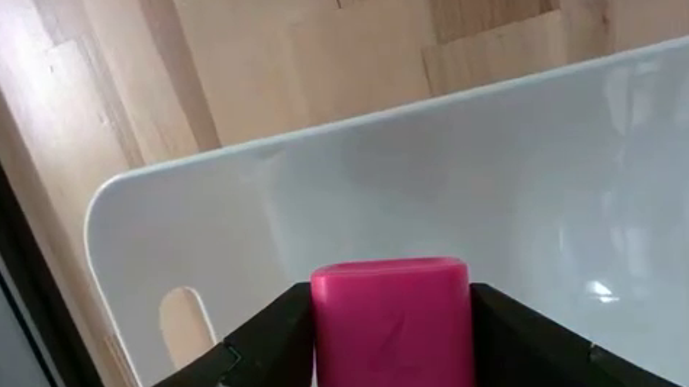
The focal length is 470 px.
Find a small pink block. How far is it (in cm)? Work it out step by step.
Location: (396, 361)
Edges: (317, 369), (473, 360)
Size in the image = √((473 - 317)² + (369 - 360)²) = 156 px
Real size ≈ 3.0 cm
Distance from the camera = focal length · real size / size in the image = 470 · 3.0 / 156 = 9.0 cm
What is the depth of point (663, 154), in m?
0.142
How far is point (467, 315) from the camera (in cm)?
9.1
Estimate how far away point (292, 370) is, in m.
0.080
